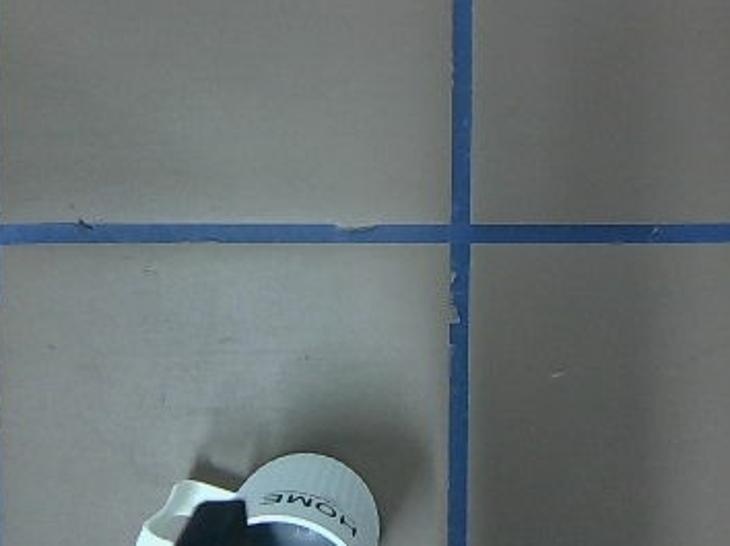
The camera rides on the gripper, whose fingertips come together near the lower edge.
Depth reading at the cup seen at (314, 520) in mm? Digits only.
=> 408
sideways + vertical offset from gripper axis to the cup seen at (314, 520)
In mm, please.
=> left by 76, then down by 114
